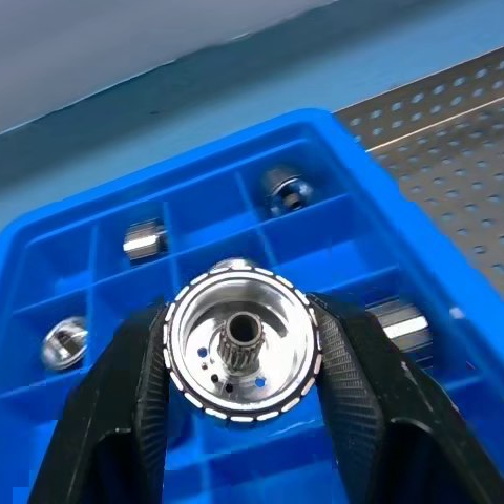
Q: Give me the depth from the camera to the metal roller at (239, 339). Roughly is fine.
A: 9 cm
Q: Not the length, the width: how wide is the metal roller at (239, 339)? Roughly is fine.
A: 3 cm
